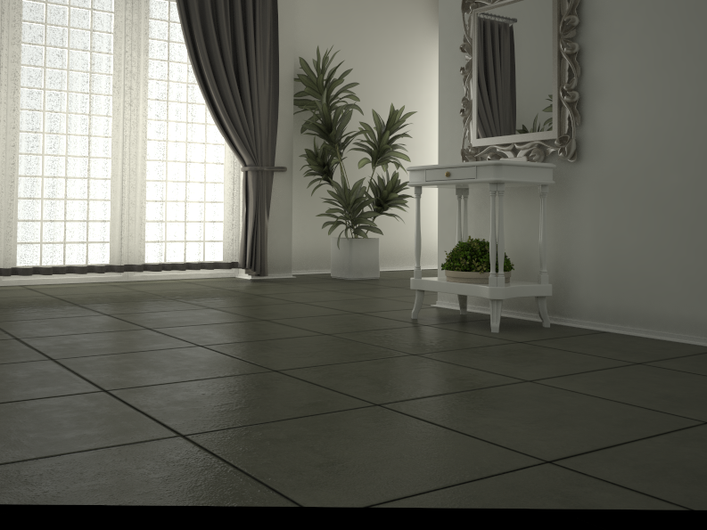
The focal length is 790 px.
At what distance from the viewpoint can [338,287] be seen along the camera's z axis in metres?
6.05

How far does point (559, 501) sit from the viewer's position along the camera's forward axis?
5.01ft

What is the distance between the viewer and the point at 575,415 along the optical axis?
217 centimetres

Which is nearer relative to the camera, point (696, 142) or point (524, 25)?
point (696, 142)

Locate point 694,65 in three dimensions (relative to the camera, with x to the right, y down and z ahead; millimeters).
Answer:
(1482, -867, 3380)

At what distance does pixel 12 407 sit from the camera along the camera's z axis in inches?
86.2

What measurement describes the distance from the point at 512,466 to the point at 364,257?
203 inches

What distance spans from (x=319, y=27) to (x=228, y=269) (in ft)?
8.14

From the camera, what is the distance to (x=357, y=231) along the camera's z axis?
6.74 m

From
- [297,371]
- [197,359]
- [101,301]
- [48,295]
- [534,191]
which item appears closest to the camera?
[297,371]

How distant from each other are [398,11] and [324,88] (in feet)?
5.14

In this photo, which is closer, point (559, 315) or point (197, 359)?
point (197, 359)

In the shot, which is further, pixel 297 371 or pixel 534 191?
pixel 534 191

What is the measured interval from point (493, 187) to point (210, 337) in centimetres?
147

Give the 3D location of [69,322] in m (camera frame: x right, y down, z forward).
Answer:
(-1.40, 0.28, 3.90)

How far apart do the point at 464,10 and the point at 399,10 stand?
3.65 metres

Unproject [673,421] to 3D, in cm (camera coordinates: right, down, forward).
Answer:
(84, 41, 212)

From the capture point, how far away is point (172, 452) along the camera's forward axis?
180 cm

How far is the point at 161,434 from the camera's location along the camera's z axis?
6.38 feet

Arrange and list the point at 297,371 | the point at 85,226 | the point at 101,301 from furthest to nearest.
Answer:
the point at 85,226, the point at 101,301, the point at 297,371

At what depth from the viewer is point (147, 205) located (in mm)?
6190

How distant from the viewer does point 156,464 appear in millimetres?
1711

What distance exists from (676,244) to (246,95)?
3.87m
